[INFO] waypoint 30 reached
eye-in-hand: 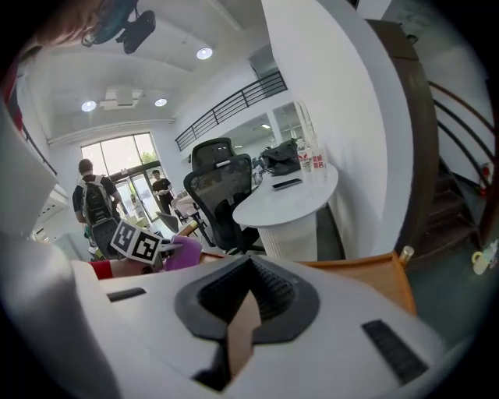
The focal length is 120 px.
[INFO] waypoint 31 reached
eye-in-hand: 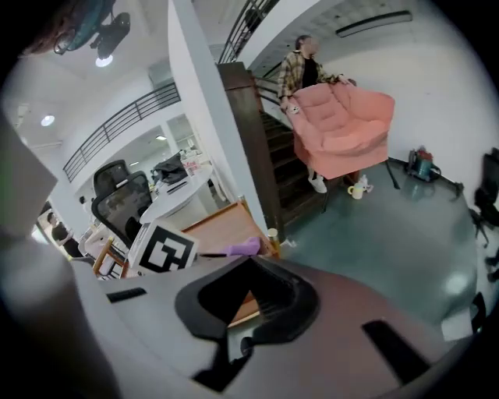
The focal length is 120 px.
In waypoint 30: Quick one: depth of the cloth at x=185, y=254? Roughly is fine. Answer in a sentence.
Looking through the camera, the cloth at x=185, y=254 is about 0.32 meters away.
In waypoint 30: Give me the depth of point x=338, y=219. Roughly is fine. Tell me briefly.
In camera coordinates, point x=338, y=219 has a depth of 0.90 meters.
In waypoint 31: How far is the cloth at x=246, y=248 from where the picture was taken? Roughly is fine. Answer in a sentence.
The image puts the cloth at x=246, y=248 at a depth of 0.24 meters.
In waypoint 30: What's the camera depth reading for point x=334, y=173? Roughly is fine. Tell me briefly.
The z-distance from the camera to point x=334, y=173 is 0.54 meters.
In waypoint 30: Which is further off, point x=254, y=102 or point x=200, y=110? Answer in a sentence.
Between point x=254, y=102 and point x=200, y=110, the object deeper in the scene is point x=200, y=110.
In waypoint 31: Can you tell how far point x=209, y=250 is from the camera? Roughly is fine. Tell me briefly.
The distance from the camera to point x=209, y=250 is 0.34 meters.
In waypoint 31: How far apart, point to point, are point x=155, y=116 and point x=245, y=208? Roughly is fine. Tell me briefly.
The distance of point x=155, y=116 from point x=245, y=208 is about 4.51 meters.
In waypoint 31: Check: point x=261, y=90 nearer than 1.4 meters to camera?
No.
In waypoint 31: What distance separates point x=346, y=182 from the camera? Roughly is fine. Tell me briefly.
Point x=346, y=182 lies at roughly 1.30 meters from the camera.
